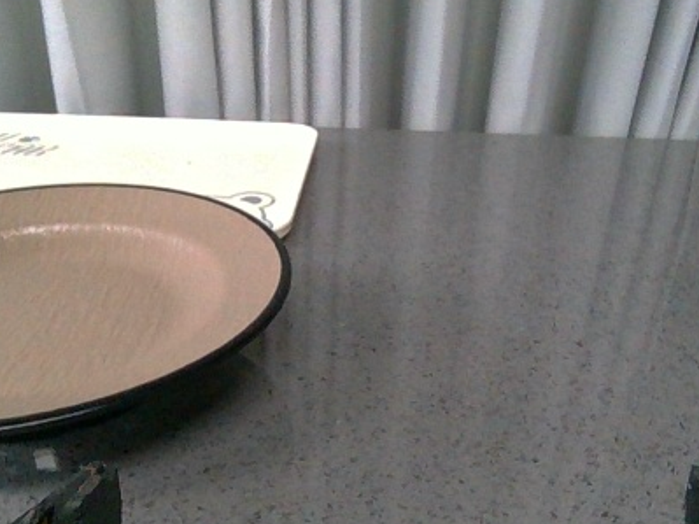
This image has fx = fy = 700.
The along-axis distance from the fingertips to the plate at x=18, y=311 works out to 21.5 cm.
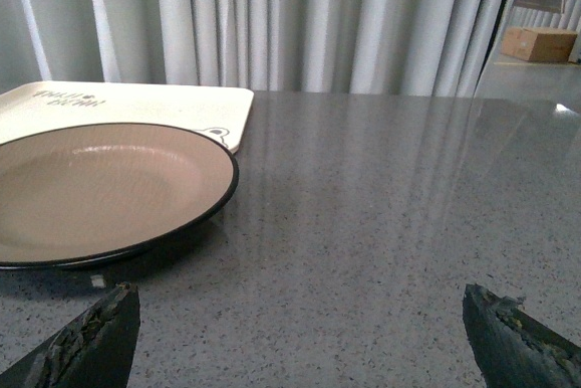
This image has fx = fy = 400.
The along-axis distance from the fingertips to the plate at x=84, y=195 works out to 21.5 cm.
